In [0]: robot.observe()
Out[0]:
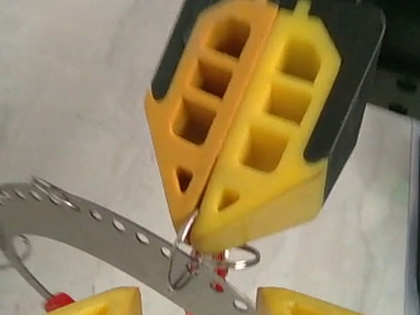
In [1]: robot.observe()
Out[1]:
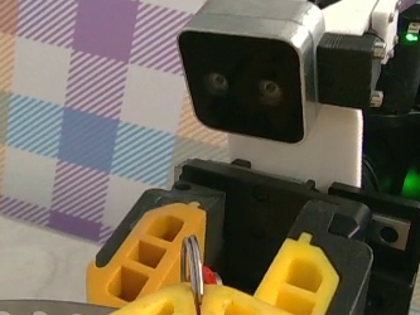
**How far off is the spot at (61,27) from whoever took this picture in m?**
0.701

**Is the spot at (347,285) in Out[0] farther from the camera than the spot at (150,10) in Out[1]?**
No

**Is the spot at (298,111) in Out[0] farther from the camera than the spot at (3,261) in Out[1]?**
No

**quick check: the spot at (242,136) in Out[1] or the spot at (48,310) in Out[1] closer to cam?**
spot at (48,310) in Out[1]

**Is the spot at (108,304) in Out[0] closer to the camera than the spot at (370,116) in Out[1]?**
Yes

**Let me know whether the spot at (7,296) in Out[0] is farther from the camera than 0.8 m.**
No

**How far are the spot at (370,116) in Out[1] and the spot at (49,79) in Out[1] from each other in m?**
0.602

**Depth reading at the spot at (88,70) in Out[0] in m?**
0.522

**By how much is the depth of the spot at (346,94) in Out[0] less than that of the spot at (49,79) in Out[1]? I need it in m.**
0.616

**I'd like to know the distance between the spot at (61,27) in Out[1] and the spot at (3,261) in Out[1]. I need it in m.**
0.333

